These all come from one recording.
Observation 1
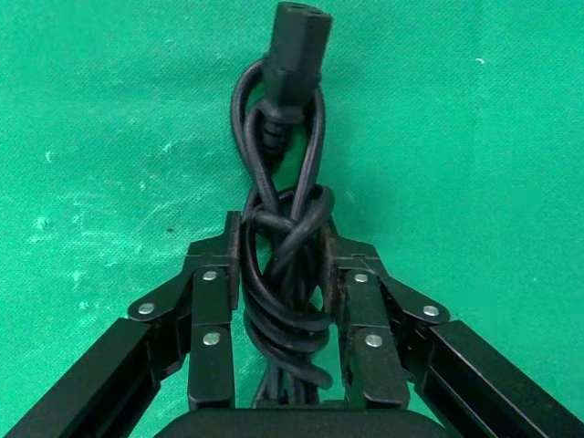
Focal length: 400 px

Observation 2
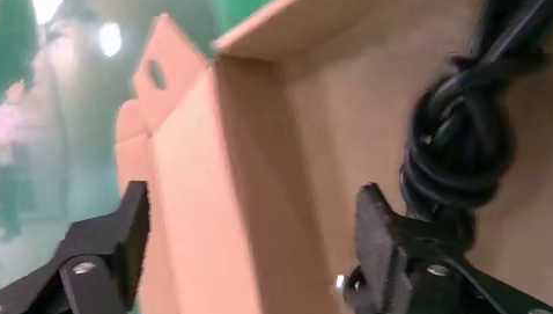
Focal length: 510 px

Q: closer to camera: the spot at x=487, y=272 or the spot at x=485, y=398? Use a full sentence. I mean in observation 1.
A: Between the spot at x=487, y=272 and the spot at x=485, y=398, the one more in the foreground is the spot at x=485, y=398.
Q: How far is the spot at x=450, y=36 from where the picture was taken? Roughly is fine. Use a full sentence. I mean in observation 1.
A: In camera coordinates, the spot at x=450, y=36 has a depth of 18 centimetres.
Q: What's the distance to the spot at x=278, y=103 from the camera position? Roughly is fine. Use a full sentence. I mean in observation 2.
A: Looking through the camera, the spot at x=278, y=103 is about 31 centimetres away.
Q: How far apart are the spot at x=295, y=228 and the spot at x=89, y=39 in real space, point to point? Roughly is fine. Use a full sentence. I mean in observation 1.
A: As the crow flies, the spot at x=295, y=228 to the spot at x=89, y=39 is 12 centimetres.
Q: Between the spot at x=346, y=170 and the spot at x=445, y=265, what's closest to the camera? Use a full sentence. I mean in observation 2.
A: Comparing how far the spot at x=346, y=170 and the spot at x=445, y=265 are from the camera, the nearer is the spot at x=445, y=265.
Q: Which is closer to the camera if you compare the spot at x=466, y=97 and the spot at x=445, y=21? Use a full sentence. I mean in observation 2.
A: Between the spot at x=466, y=97 and the spot at x=445, y=21, the one more in the foreground is the spot at x=466, y=97.
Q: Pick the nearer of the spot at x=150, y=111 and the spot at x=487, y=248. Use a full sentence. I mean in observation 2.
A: Weighing the spot at x=150, y=111 against the spot at x=487, y=248 for camera distance, the nearer is the spot at x=487, y=248.
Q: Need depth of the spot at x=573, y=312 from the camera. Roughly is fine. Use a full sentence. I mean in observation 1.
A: The range from the camera to the spot at x=573, y=312 is 20 centimetres.
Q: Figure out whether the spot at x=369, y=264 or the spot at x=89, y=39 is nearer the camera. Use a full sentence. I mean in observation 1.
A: Between the spot at x=89, y=39 and the spot at x=369, y=264, the one that comes first in depth is the spot at x=369, y=264.
